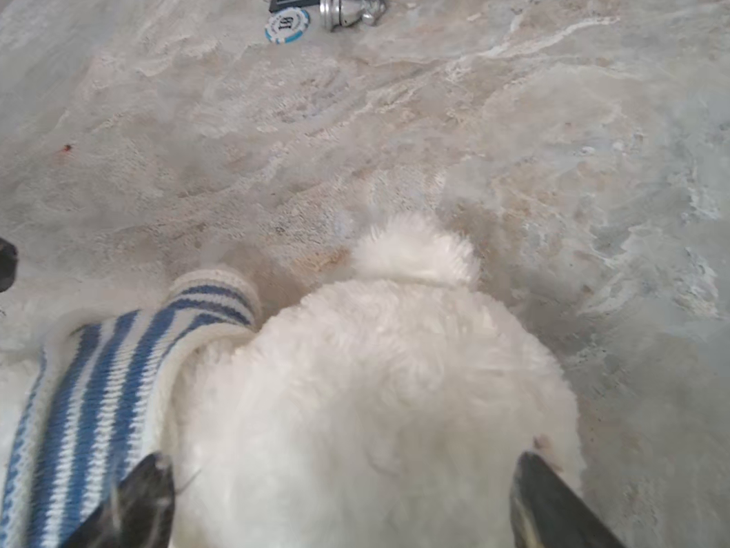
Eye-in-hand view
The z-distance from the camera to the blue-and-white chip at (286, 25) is 40.7 centimetres.
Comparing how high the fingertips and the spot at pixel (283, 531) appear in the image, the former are higher.
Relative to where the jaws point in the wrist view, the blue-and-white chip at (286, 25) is 4.3 centimetres up.
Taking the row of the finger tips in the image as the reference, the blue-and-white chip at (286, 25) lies above it.
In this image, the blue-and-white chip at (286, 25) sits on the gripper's left.
